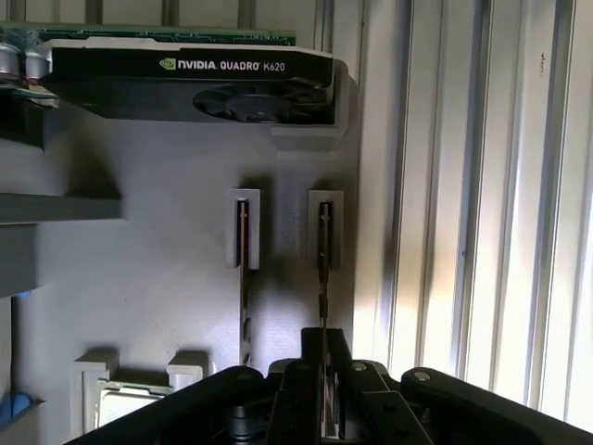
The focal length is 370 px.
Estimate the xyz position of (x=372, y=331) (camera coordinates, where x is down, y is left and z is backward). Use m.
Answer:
(0.054, -0.038, -0.187)

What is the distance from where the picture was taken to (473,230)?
7.26 inches

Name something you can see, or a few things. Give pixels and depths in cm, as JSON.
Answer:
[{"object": "ram", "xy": [323, 269], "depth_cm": 17.5}, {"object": "graphics card", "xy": [185, 88], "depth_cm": 11.2}]

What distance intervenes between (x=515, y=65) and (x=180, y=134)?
0.555 ft

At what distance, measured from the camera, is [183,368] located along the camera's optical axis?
17.4 centimetres

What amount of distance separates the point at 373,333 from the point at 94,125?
0.174 meters

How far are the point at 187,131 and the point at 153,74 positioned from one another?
0.074m

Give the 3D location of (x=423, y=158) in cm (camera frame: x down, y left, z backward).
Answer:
(-3.4, -6.3, -18.2)

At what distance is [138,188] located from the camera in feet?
0.589

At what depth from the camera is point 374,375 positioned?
111 millimetres

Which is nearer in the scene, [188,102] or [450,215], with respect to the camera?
[188,102]

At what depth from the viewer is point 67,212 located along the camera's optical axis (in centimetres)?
14.1

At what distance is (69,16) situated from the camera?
0.182 metres

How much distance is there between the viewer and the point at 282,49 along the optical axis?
10.4cm

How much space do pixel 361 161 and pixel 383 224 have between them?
0.033 meters

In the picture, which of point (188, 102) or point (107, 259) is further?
point (107, 259)

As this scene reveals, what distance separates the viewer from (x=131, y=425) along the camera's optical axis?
3.26 inches
